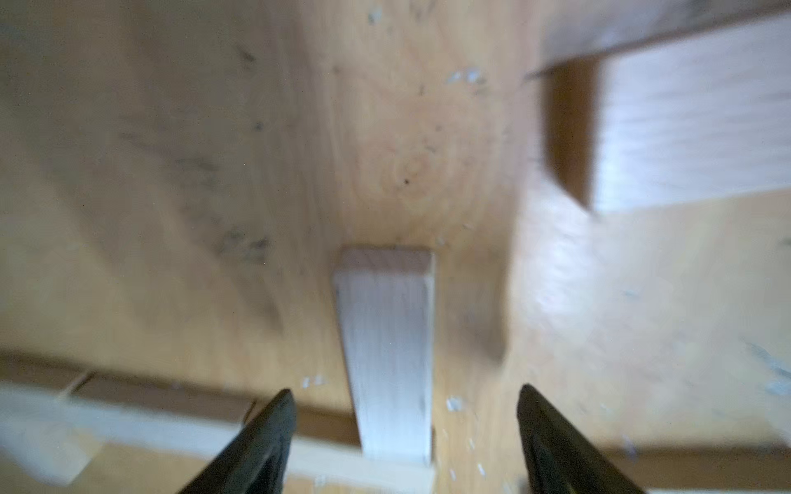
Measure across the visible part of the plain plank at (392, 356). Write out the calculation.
Real span ≈ 3.0 cm
Opposite edges: (345, 356), (432, 356)
Span in the image = 432 - 345 = 87 px
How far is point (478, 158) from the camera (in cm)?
6.9
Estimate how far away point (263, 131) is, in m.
0.075
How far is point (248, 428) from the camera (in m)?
0.075
